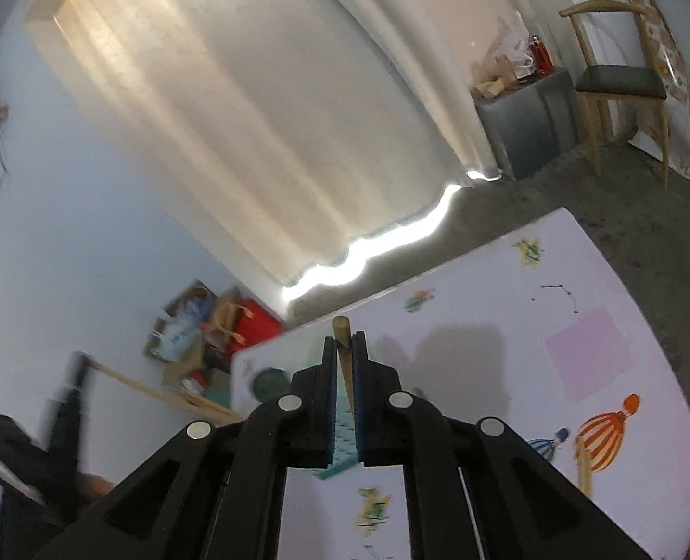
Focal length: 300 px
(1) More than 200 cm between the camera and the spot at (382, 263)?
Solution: No.
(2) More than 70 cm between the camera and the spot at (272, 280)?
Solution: Yes.
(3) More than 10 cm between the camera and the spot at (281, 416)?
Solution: No.
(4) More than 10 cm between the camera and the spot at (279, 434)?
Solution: No.
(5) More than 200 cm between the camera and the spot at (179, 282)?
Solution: No.
